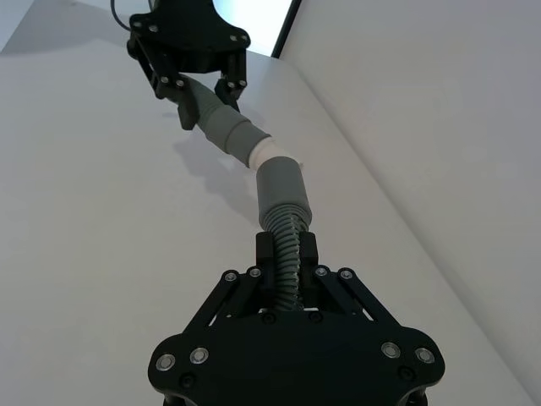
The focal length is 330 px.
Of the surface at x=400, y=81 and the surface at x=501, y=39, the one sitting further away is the surface at x=400, y=81.
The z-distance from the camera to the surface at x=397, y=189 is 0.512 meters.
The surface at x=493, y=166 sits 0.383 meters from the camera.
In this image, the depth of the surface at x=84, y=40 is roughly 0.527 meters.
